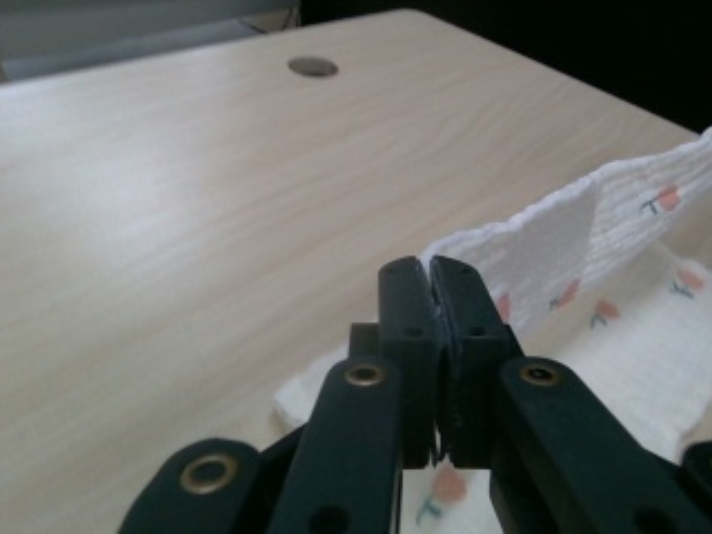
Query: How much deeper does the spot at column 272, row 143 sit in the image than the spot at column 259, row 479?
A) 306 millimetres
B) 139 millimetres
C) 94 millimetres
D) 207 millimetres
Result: A
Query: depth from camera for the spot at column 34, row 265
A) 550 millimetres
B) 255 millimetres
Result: B
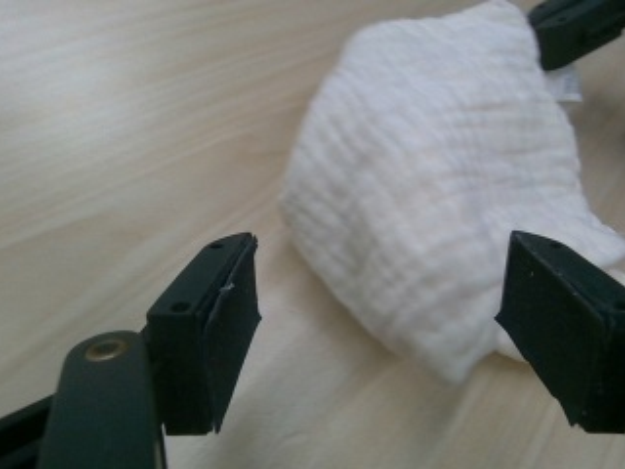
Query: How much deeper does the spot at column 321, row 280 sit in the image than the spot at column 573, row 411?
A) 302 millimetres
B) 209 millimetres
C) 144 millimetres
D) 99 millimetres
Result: D
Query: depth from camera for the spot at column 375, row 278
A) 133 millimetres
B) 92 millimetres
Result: A
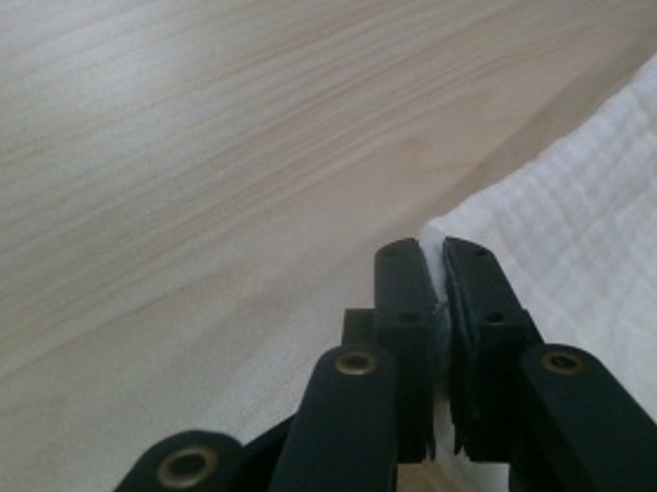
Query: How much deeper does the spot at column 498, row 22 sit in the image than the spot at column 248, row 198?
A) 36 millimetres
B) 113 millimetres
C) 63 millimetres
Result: C
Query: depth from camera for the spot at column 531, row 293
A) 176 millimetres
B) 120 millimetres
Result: B
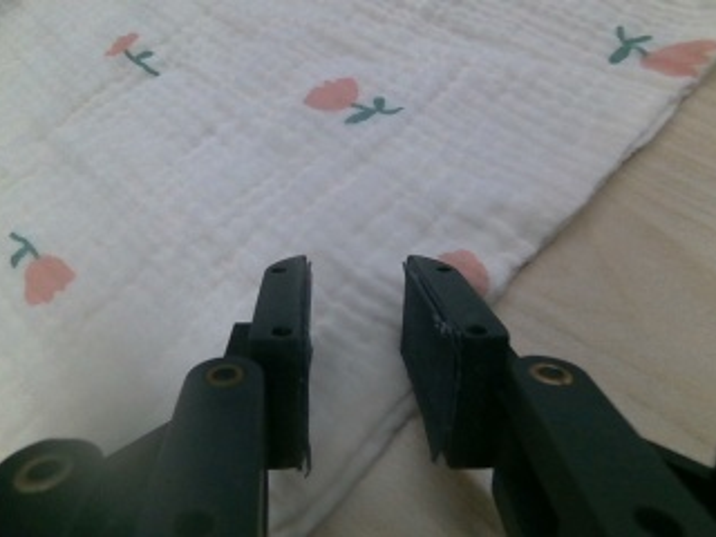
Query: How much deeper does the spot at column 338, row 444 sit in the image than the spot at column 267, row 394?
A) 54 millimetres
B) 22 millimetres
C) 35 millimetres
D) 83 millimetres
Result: C
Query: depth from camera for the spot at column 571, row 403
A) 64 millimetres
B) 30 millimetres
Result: A
